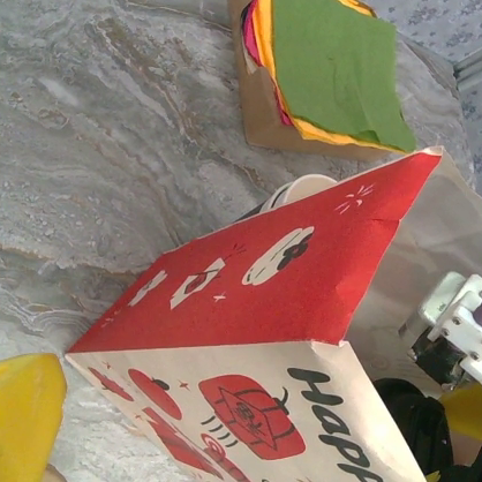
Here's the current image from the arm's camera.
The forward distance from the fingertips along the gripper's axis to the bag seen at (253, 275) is 0.10 m.
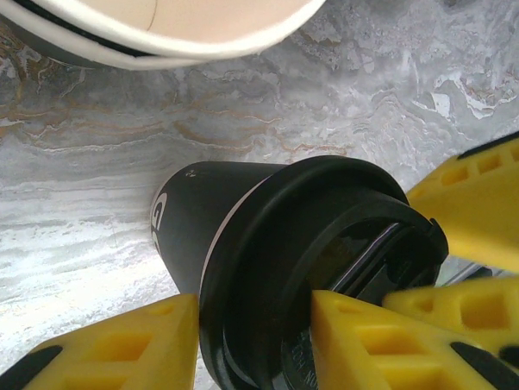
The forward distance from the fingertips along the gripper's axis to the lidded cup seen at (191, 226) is 0.04 m.
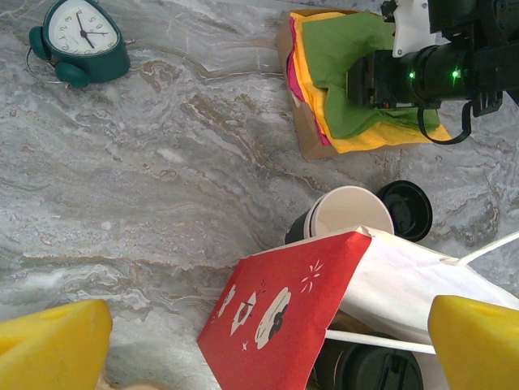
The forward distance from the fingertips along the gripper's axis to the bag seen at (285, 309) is 0.07 m.
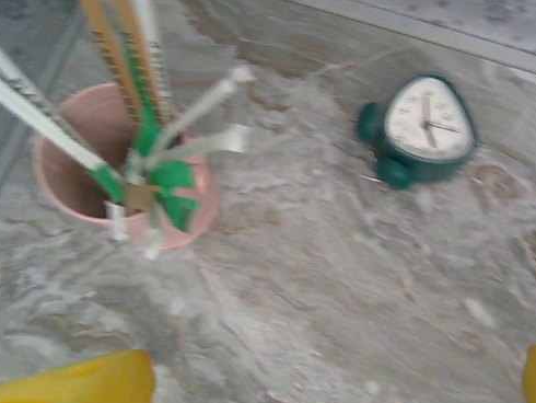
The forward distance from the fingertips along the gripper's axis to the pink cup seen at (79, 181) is 0.21 m.
